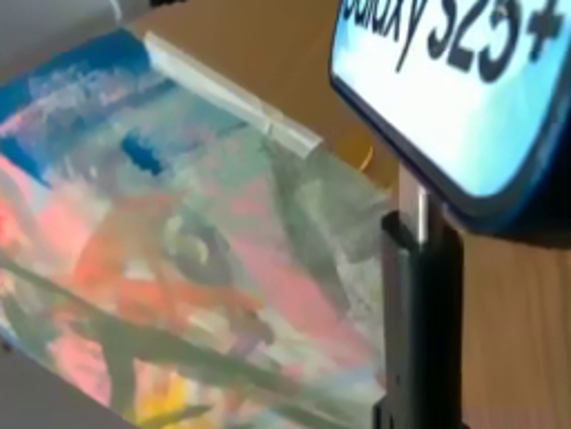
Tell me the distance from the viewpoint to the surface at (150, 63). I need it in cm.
87.8 cm

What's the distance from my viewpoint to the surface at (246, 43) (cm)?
83.7 cm

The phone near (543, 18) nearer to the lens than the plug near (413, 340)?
Yes

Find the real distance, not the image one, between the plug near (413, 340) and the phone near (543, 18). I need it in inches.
1.7 in

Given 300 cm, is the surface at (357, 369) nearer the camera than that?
Yes

